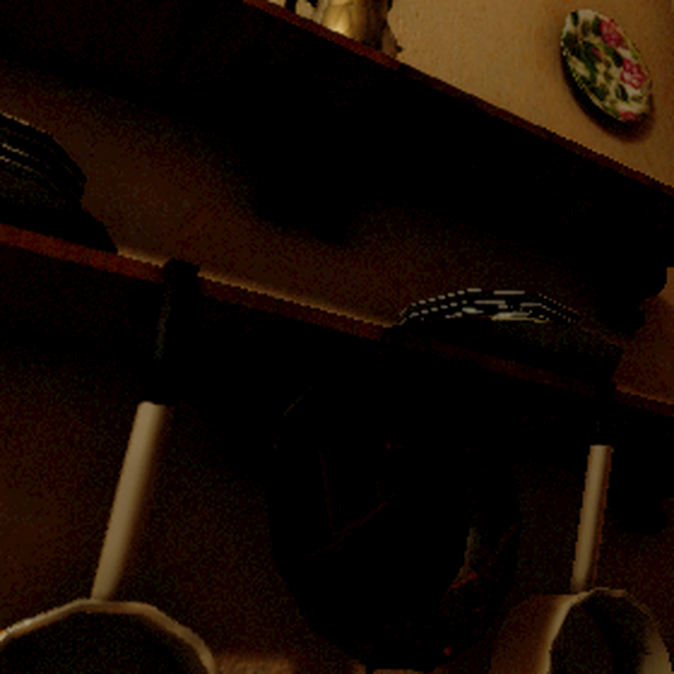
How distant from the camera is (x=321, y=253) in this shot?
1235mm

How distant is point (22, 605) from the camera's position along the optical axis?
89 centimetres

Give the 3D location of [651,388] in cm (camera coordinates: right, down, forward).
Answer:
(64, 10, 156)

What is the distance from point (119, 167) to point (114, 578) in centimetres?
61

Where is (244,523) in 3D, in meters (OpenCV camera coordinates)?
(-0.12, 0.25, 1.05)

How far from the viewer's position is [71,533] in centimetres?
93

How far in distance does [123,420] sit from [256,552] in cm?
25

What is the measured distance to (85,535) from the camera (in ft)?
3.09

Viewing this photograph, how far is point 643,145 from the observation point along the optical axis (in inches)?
70.9

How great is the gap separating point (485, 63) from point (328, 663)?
1184 millimetres

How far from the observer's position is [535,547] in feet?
4.24

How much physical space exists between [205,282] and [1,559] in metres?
0.40

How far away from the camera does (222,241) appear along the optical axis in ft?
3.77

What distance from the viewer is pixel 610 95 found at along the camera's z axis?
1.77 meters

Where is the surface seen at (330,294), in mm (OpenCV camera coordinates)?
(-10, -70, 1222)

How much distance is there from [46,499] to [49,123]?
51 centimetres

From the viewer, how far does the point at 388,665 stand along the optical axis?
0.78 m
